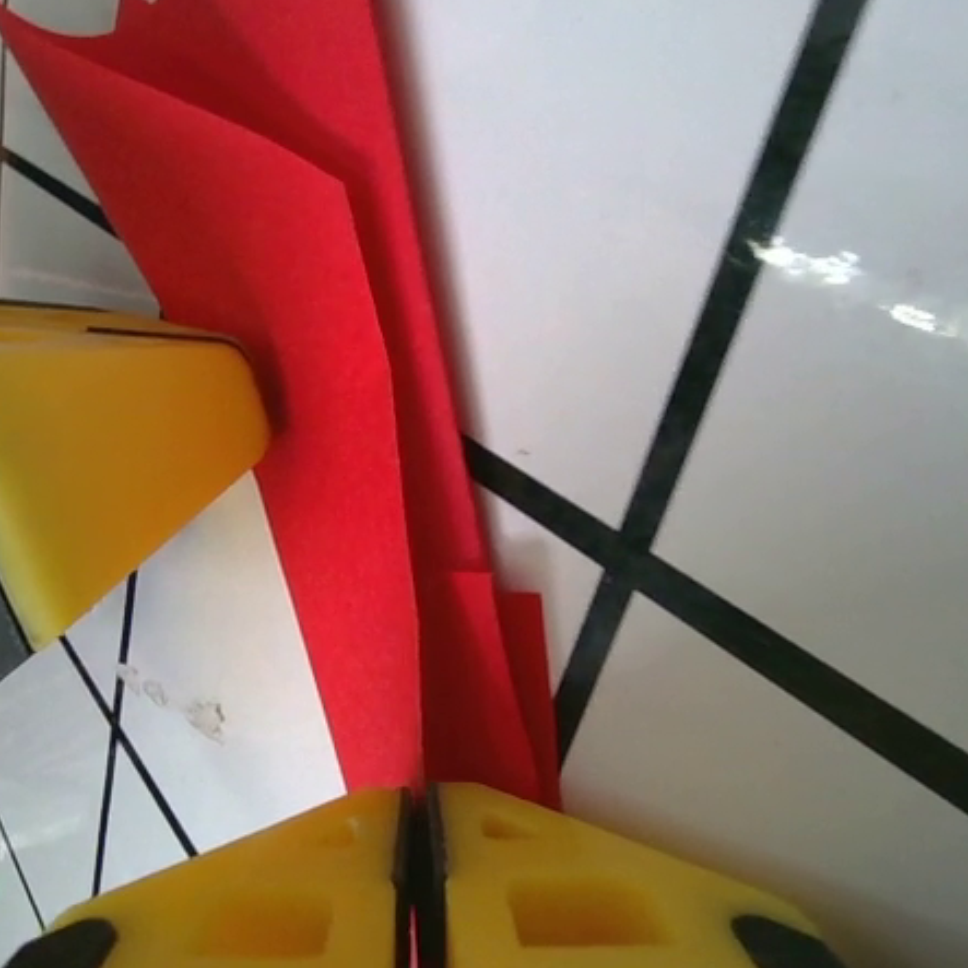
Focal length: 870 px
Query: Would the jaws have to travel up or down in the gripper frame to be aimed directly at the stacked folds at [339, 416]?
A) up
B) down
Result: A
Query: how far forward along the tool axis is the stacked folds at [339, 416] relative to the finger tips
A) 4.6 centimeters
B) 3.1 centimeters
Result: B
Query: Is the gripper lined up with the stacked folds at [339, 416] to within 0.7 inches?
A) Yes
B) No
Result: B
